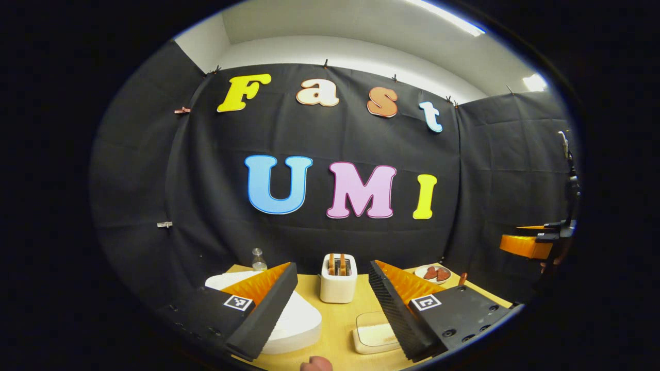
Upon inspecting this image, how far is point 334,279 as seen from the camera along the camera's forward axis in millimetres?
469

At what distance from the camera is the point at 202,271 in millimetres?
636

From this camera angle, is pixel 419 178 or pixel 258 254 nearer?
pixel 258 254

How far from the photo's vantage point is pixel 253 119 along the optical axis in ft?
2.423

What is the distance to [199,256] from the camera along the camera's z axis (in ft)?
2.114

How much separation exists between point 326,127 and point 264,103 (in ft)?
1.258

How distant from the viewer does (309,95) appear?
2.567 feet

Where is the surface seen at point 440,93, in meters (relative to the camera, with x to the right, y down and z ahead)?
(0.906, -0.887, 0.908)

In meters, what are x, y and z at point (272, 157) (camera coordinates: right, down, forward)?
(-0.279, -0.170, 0.757)

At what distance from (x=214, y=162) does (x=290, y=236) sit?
1.938 feet

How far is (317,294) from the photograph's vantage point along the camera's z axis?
0.548 metres

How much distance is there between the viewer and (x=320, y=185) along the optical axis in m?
0.788

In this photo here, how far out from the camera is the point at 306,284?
0.627 meters

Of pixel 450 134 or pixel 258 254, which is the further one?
pixel 450 134

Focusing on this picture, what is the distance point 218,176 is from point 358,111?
0.839 m

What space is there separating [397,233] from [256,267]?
704 mm

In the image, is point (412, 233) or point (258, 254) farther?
point (412, 233)

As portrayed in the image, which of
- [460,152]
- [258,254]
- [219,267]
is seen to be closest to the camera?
[258,254]

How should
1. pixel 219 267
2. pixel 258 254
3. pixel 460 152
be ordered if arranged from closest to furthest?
pixel 258 254 → pixel 219 267 → pixel 460 152

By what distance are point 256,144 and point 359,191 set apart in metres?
0.585

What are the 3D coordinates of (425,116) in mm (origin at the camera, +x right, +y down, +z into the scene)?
(608, -524, 830)

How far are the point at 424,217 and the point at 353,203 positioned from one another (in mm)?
423

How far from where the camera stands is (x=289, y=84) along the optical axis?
0.767 metres
